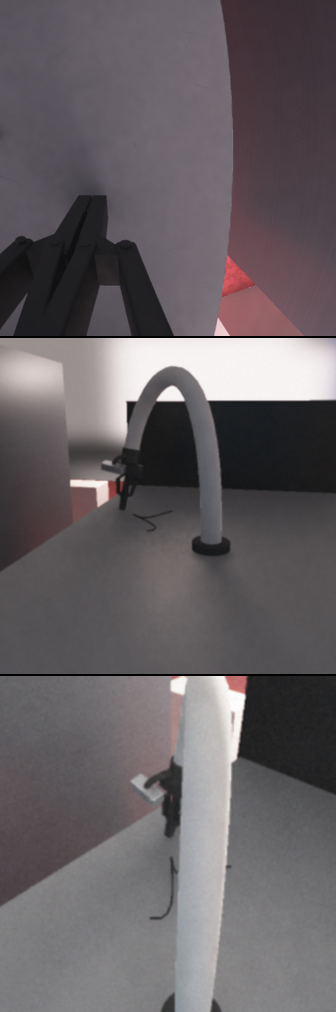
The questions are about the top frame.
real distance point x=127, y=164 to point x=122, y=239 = 5.0 cm
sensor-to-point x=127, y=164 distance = 13.7 cm
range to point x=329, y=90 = 33.8 cm
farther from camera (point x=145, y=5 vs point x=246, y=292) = point x=246, y=292
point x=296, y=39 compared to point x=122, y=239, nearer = point x=122, y=239
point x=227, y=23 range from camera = 58.7 cm
